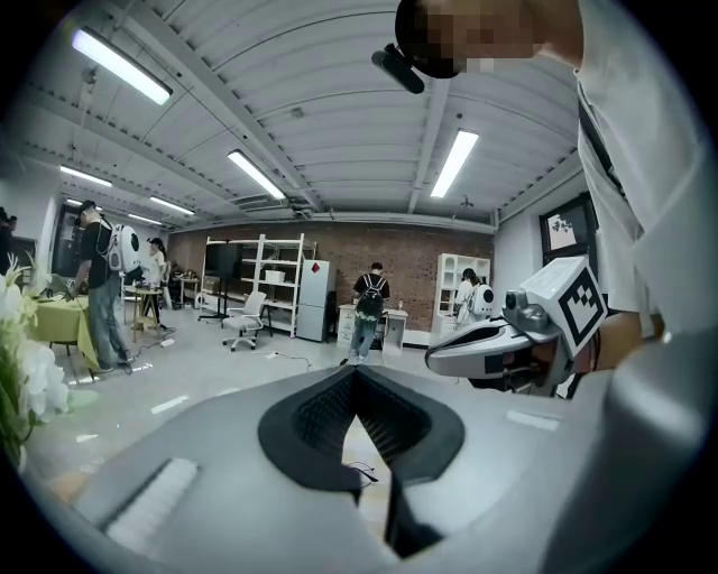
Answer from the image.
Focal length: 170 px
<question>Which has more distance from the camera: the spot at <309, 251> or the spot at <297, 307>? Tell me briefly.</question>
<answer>The spot at <309, 251> is more distant.</answer>
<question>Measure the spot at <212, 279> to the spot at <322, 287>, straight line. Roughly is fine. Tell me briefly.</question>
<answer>That's roughly 3.0 m.</answer>
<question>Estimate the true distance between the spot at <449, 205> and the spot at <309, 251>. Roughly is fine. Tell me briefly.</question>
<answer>Roughly 3.2 m in a straight line.</answer>
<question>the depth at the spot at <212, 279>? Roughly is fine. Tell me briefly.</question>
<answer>I'd estimate 3.5 m.</answer>
